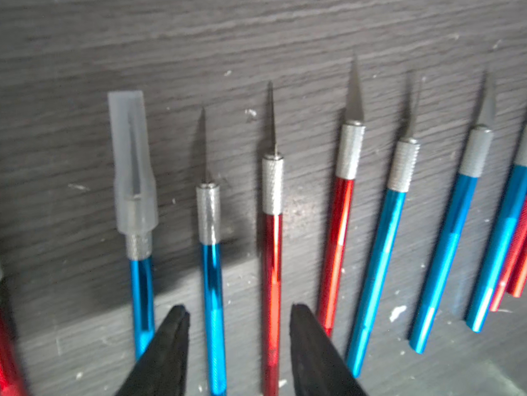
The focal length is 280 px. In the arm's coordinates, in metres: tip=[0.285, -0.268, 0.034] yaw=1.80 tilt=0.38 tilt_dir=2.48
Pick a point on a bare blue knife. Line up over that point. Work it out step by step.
Bare blue knife: pixel (212, 293)
Spot straight below the gripper: (225, 299)
Gap right in the image ≈ -0.005 m
Gap up in the image ≈ 0.004 m
Image right, in the arm's axes = (cos(yaw), sin(yaw)) = (cos(1.80), sin(1.80)) = (-0.227, 0.974)
Image up, in the arm's axes = (-sin(yaw), cos(yaw)) = (-0.974, -0.227)
Move = gap right × image right + gap up × image up = -0.005 × (-0.227, 0.974) + 0.004 × (-0.974, -0.227) = (-0.003, -0.006) m
New position = tip + move = (0.285, -0.268) + (-0.003, -0.006) = (0.282, -0.274) m
Length of the move = √((-0.003)² + (-0.006)²) = 0.007 m
Lined up before the move (within 0.02 m)? 0.007 < 0.02, so yes
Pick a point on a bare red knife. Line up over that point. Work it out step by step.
Bare red knife: pixel (271, 293)
Spot straight below the gripper: (225, 299)
Gap right in the image ≈ 0.019 m
Gap up in the image ≈ -0.001 m
Image right, in the arm's axes = (cos(yaw), sin(yaw)) = (cos(1.80), sin(1.80)) = (-0.227, 0.974)
Image up, in the arm's axes = (-sin(yaw), cos(yaw)) = (-0.974, -0.227)
Move = gap right × image right + gap up × image up = 0.019 × (-0.227, 0.974) + (-0.001) × (-0.974, -0.227) = (-0.003, 0.019) m
New position = tip + move = (0.285, -0.268) + (-0.003, 0.019) = (0.282, -0.249) m
Length of the move = √((-0.003)² + 0.019²) = 0.019 m
Lined up before the move (within 0.02 m)? 0.019 < 0.02, so yes
